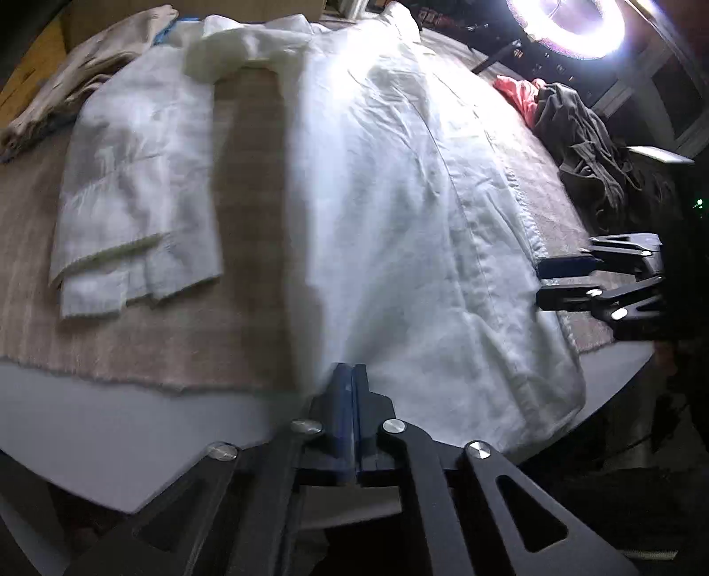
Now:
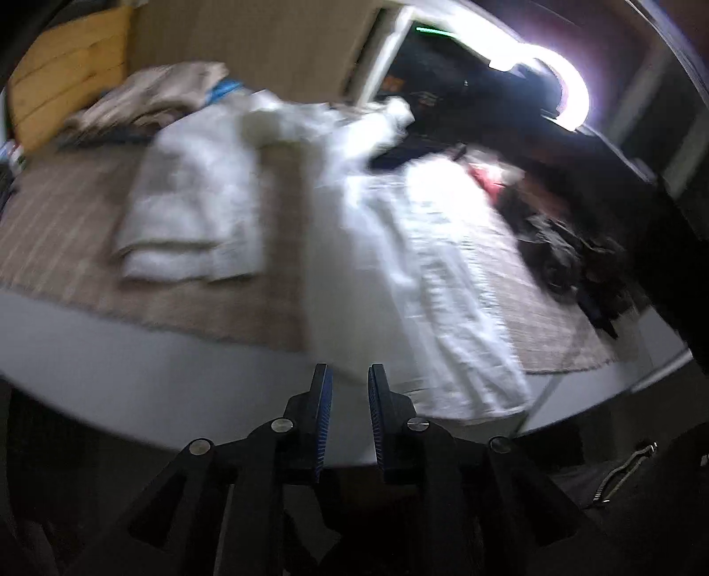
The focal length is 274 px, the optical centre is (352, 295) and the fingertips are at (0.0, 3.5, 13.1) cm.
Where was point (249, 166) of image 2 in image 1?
[199, 111]
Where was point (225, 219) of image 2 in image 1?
[163, 199]
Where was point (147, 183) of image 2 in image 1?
[74, 175]
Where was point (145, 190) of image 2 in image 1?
[71, 185]
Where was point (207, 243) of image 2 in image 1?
[144, 243]
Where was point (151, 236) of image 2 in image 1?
[80, 252]
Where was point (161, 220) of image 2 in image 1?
[90, 224]
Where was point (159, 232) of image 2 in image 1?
[88, 243]
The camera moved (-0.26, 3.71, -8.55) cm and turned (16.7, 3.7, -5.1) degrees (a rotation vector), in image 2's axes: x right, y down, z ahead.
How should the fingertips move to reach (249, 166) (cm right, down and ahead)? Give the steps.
In image 1: (199, 111)
Lens distortion: too large to triangulate
Depth by eye ≈ 27.8 cm
Right of the camera ≈ -12.0 cm
Down from the camera ≈ -14.9 cm
Offset = (right, down, depth) − fingertips = (-12.0, -14.9, 27.8) − (0.0, 3.5, 13.1) = (-12.0, -18.4, 14.7) cm
Between the fingers? no
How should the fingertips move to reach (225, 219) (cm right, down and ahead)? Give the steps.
In image 1: (163, 199)
Lens distortion: too large to triangulate
Depth by eye ≈ 22.3 cm
Right of the camera ≈ -11.6 cm
Down from the camera ≈ -6.8 cm
Offset = (right, down, depth) − fingertips = (-11.6, -6.8, 22.3) − (0.0, 3.5, 13.1) = (-11.6, -10.3, 9.2) cm
Between the fingers? no
